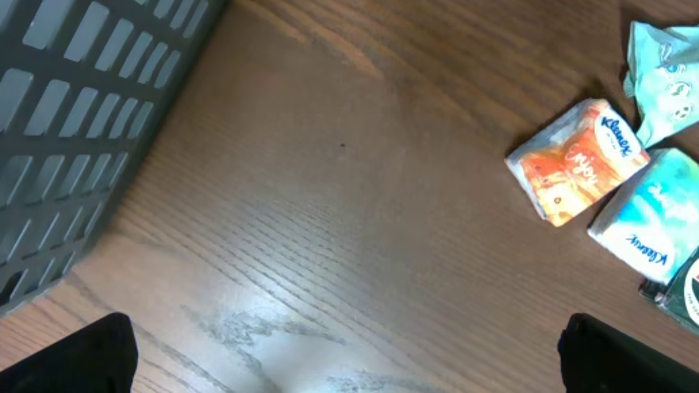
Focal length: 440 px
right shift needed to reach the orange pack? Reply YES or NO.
YES
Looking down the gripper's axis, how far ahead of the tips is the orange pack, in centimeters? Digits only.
18.3
